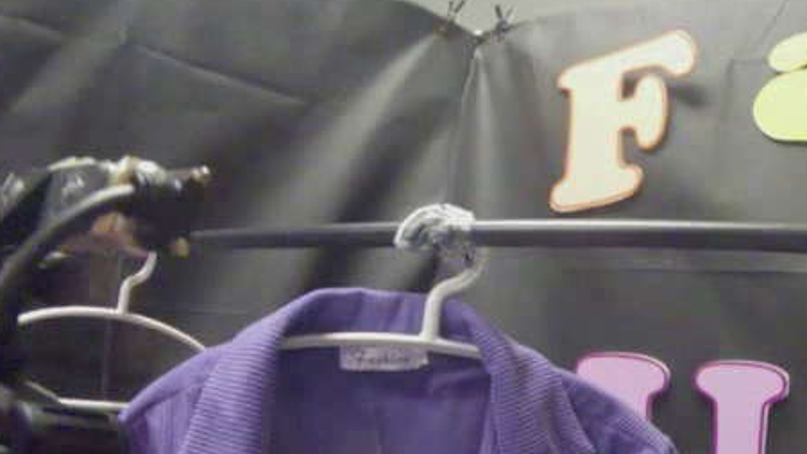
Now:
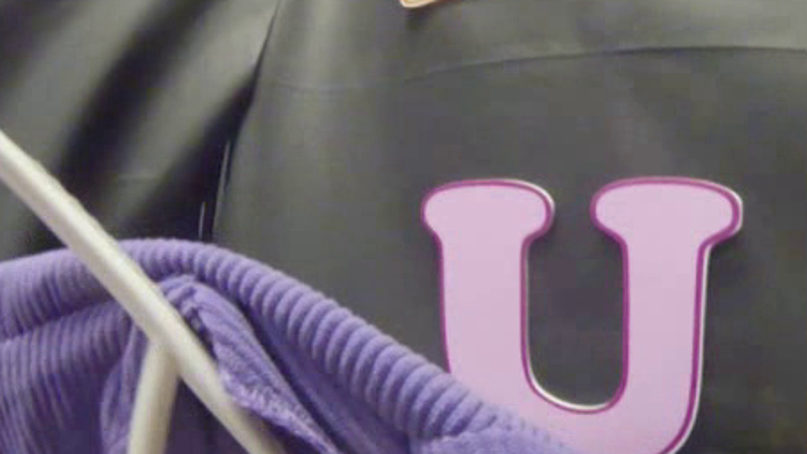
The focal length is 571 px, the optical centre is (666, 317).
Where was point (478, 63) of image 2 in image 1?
[613, 268]
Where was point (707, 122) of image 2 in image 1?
[768, 322]
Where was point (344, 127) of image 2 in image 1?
[514, 301]
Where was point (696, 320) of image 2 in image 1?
[759, 450]
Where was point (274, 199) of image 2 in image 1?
hidden
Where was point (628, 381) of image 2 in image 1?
out of view
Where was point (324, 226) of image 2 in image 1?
hidden
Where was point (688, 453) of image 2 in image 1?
out of view
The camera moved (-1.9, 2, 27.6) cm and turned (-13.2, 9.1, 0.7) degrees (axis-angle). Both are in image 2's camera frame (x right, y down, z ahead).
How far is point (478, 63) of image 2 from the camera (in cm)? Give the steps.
Same point in image 1: (613, 268)
Lens distortion: too large to triangulate
Depth ≈ 50.3 cm
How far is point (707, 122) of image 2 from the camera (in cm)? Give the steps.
Same point in image 1: (768, 322)
Lens distortion: too large to triangulate
Depth ≈ 44.3 cm
